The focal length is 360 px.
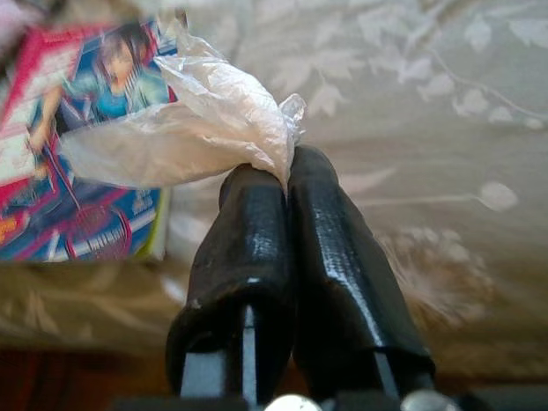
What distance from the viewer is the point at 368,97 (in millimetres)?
266

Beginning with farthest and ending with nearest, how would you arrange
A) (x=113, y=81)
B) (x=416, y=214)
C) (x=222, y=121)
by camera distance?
(x=113, y=81) → (x=416, y=214) → (x=222, y=121)

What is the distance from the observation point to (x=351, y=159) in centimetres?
24.8

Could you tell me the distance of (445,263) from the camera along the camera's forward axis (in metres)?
0.226

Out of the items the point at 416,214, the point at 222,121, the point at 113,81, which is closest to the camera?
the point at 222,121

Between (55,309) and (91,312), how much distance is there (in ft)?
0.088

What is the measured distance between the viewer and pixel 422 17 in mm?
294

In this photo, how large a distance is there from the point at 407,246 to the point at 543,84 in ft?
0.537

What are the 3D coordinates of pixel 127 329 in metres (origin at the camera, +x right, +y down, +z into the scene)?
(-0.110, 0.093, 0.265)

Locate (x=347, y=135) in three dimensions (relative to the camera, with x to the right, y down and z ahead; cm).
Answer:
(5.3, -5.0, 25.5)

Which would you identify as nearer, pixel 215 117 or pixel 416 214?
pixel 215 117

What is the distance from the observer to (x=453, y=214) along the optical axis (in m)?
0.230

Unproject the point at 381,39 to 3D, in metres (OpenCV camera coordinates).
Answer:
(0.088, -0.136, 0.288)

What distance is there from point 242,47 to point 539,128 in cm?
23.0

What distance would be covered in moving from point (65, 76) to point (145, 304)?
0.630 feet

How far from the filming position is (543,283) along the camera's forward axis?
0.223 m

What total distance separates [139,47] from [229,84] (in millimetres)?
233

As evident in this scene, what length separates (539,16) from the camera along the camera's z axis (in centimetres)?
28.3

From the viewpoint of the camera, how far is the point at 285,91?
27.3cm

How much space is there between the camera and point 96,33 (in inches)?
11.58

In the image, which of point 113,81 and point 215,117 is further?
point 113,81

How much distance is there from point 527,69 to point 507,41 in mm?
30

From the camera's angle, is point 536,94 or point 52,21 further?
point 52,21
